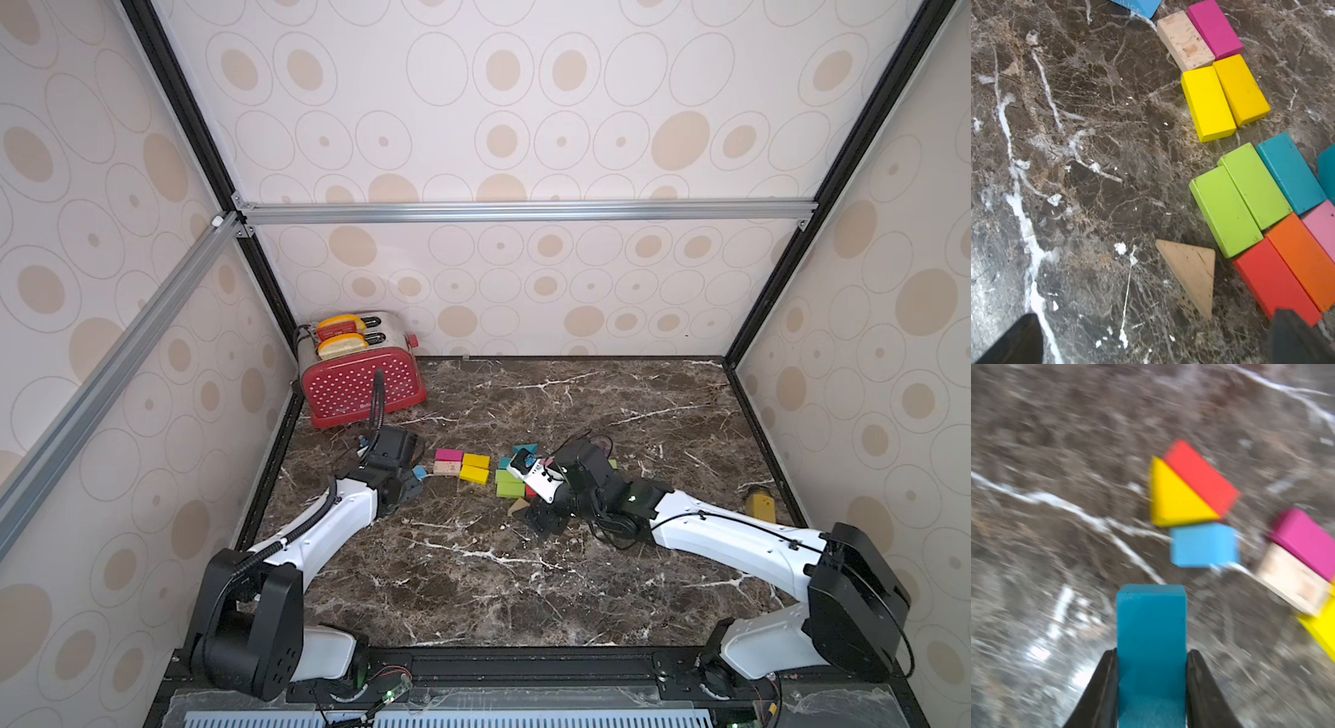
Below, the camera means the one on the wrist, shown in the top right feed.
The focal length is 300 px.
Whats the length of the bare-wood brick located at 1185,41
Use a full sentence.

The object referred to as the bare-wood brick located at 1185,41 is roughly 6 cm long.

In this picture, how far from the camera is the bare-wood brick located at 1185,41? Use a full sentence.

Relative to the camera, the bare-wood brick located at 1185,41 sits at a depth of 28 cm.

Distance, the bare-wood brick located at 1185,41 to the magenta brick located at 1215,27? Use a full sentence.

A straight line from the bare-wood brick located at 1185,41 to the magenta brick located at 1215,27 would be 3 cm long.

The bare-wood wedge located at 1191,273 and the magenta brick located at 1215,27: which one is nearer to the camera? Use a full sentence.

Between the bare-wood wedge located at 1191,273 and the magenta brick located at 1215,27, the lens is nearest to the bare-wood wedge.

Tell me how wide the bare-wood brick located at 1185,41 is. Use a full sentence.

The true width of the bare-wood brick located at 1185,41 is 3 cm.

